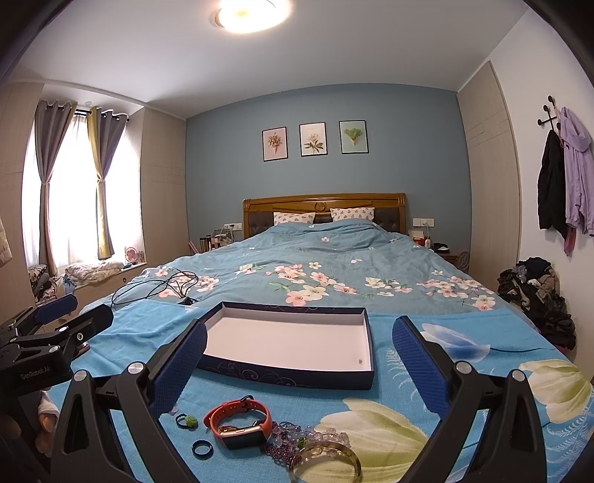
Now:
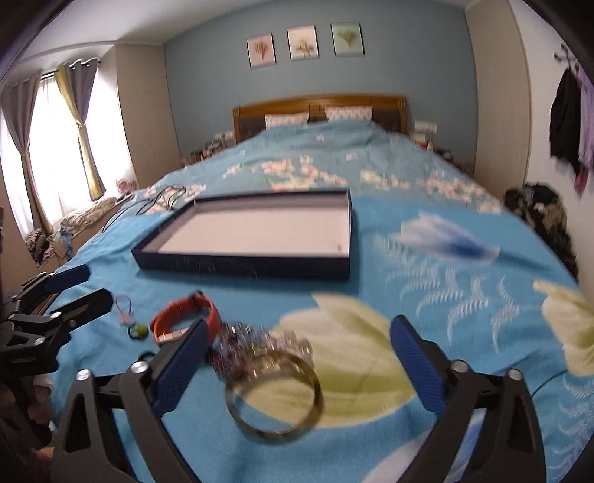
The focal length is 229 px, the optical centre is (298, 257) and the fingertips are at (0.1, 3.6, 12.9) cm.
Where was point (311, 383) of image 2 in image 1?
[353, 462]
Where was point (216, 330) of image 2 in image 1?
[271, 428]
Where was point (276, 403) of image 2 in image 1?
[326, 478]
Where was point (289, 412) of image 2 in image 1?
[337, 482]
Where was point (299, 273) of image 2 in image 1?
[332, 384]
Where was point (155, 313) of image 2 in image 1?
[203, 409]
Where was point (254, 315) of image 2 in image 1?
[299, 416]
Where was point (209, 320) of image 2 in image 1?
[265, 422]
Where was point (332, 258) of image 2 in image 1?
[356, 371]
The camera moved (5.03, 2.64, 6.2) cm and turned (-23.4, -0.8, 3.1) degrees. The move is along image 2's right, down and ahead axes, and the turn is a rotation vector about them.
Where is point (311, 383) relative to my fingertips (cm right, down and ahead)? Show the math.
In image 1: (353, 462)
Lens distortion: too large to triangulate
Estimated depth ~ 14.0 cm
Right of the camera ~ 0.9 cm
Down from the camera ~ 8.7 cm
Offset = (right, down, depth) - fingertips = (0.9, 8.7, 14.0) - (0.1, 3.6, 12.9) = (0.8, 5.1, 1.1) cm
Is that point where the fingertips would close? no
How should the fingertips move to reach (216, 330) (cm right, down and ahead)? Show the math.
In image 1: (271, 428)
Lens distortion: noticeable, but triangulation still works here
With the camera's turn undone = (271, 428) rotated by (23.4, 0.8, -3.1) degrees = (284, 312)
Shift in x = 284 - 216 = 68 px
Pixels from centre = 284 - 298 = -14 px
Depth = (focal length * move right - pixels from centre * move ahead) / shift = (229 * 5.03 - (-14) * 6.2) / 68 = (1151.87 - (-86.8)) / 68 = 1238.67 / 68 = 18.2 cm
Right of the camera ~ -7.0 cm
Down from the camera ~ 6.3 cm
Offset = (right, down, depth) - fingertips = (-7.0, 6.3, 18.2) - (0.1, 3.6, 12.9) = (-7.1, 2.7, 5.3) cm
Is that point where the fingertips would close? no
